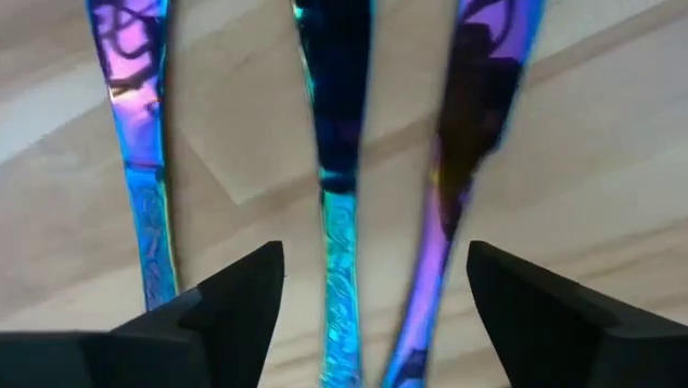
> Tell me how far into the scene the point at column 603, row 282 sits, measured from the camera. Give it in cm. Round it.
13
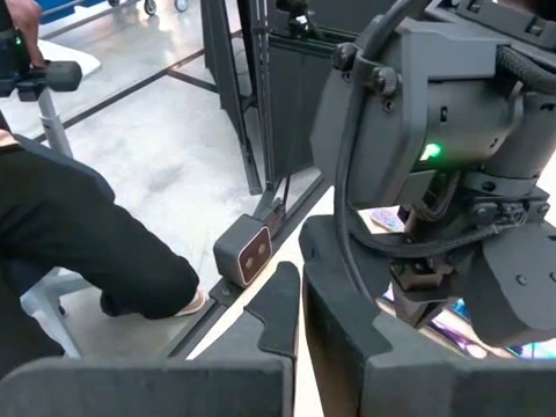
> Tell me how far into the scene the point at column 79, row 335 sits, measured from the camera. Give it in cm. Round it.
113
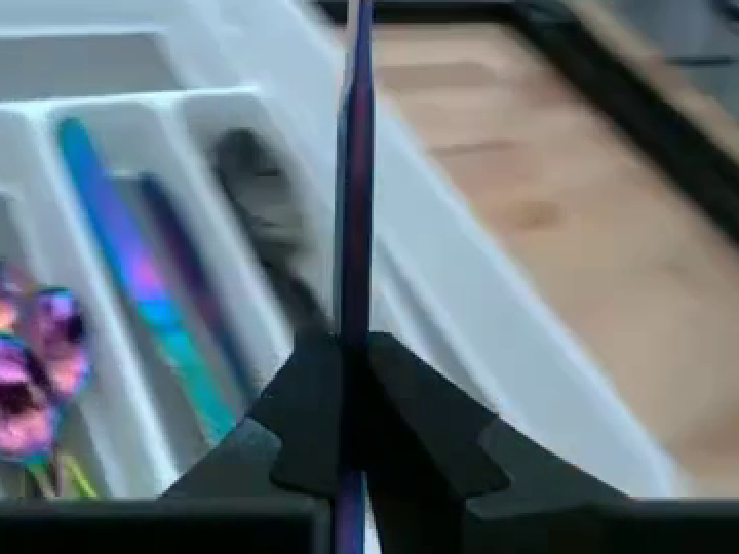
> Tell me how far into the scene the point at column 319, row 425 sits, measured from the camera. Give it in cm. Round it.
7
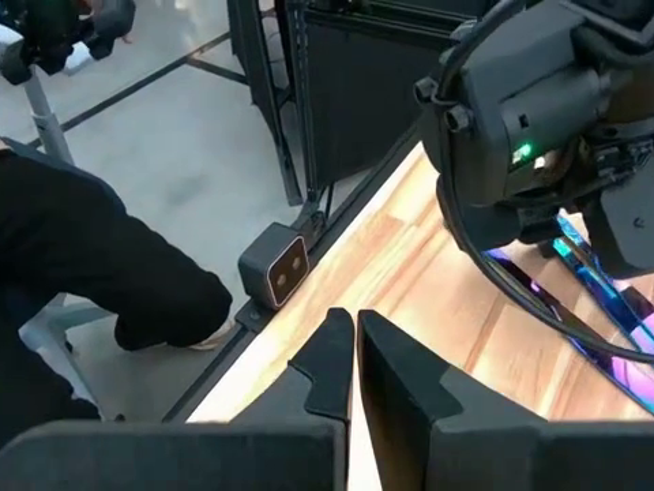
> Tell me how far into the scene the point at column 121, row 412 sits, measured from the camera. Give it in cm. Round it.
107
